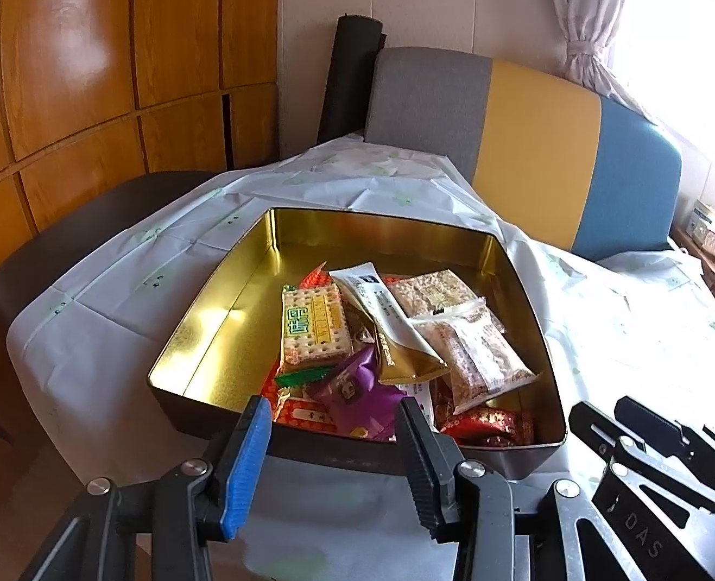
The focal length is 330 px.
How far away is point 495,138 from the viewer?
2.890ft

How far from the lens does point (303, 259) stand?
0.385 m

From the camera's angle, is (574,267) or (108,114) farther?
(108,114)

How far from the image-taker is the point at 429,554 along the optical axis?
15.0 centimetres

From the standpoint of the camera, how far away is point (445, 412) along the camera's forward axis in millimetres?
210

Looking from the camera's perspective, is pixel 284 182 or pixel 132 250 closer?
pixel 132 250

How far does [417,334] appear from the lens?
220 millimetres

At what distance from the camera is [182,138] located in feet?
2.845

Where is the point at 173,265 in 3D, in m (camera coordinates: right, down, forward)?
(-0.226, -0.035, 0.368)

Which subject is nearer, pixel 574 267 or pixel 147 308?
pixel 147 308

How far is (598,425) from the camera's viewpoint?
0.122 metres

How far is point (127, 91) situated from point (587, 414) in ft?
3.400

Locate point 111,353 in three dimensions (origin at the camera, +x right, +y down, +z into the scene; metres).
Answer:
(-0.232, 0.056, 0.249)

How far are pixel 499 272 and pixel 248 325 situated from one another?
27.1cm

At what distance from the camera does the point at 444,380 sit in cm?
22.2

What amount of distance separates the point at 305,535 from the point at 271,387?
10.7cm

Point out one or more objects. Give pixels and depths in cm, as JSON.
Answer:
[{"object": "cracker pack", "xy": [315, 325], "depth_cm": 24.8}, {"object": "purple wrapper", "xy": [361, 390], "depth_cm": 18.5}, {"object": "gold-lined tin", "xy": [226, 328], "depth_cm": 28.8}, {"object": "white-and-gold sachet", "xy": [388, 322], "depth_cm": 23.9}]
